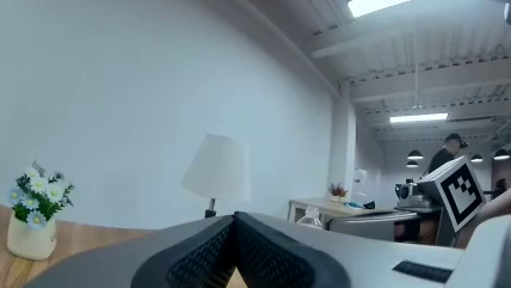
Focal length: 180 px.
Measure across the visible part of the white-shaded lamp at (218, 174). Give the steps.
True size: about 18.0 cm
Edges: (184, 176), (248, 174)
Size in the image = sqrt((248 - 184)^2 + (176 - 174)^2) = 64 px
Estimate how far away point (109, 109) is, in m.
0.917
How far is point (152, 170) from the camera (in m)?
1.043
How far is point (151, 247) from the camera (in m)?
0.068
